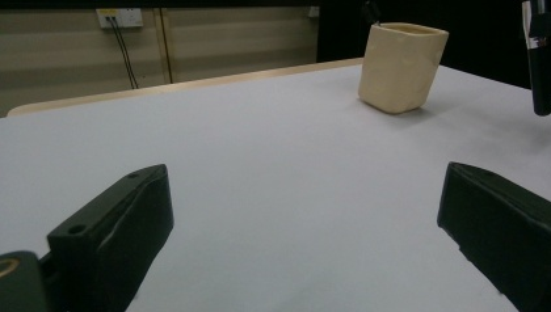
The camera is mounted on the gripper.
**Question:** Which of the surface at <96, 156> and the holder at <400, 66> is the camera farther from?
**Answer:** holder at <400, 66>

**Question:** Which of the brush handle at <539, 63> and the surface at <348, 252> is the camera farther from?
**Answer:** brush handle at <539, 63>

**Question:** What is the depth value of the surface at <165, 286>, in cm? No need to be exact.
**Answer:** 17

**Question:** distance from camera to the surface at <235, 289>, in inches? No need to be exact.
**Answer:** 7

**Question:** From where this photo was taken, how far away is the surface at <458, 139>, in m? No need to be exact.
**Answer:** 0.35

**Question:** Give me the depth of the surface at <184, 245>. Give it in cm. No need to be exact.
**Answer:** 20

